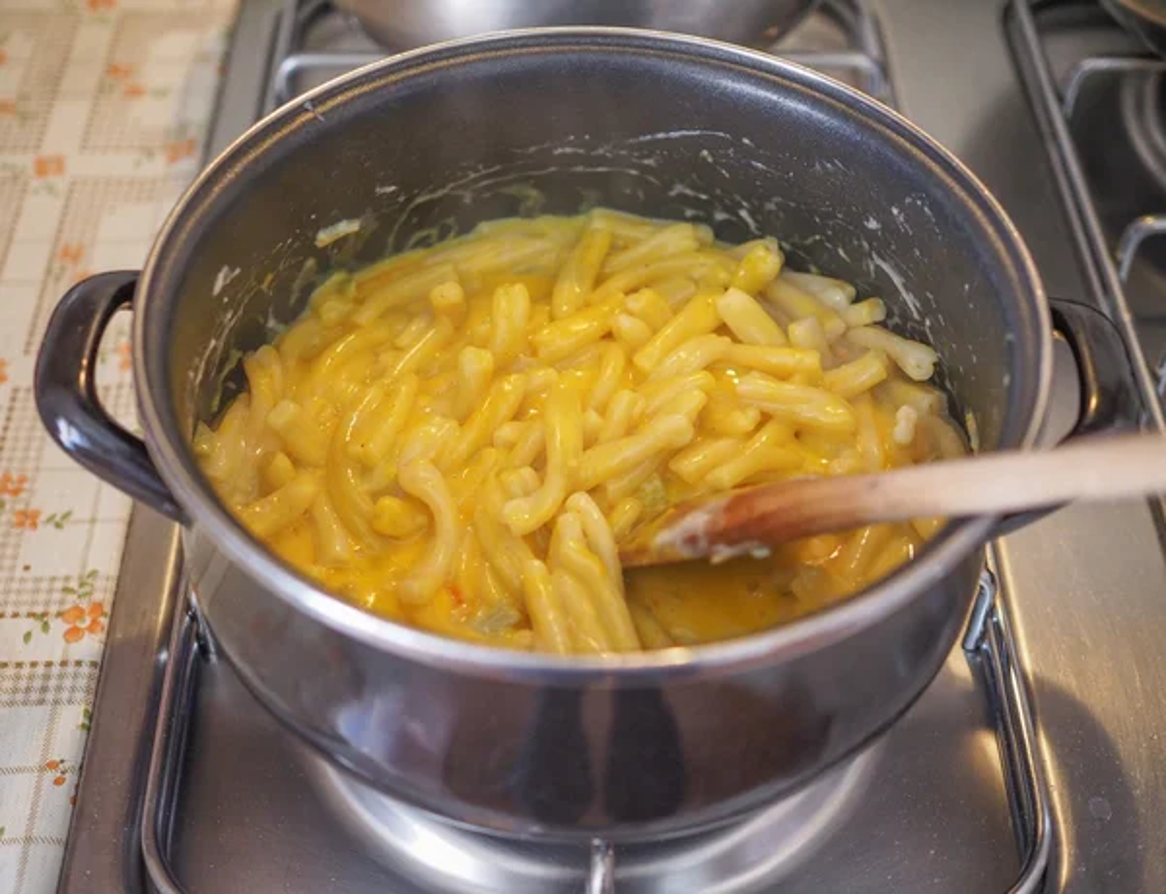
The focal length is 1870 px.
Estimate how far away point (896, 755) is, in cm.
57.7
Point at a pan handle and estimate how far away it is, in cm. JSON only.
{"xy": [82, 399], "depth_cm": 48.8}
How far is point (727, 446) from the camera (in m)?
0.60
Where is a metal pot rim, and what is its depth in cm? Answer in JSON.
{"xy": [500, 657], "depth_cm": 44.5}
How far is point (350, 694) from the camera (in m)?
0.48
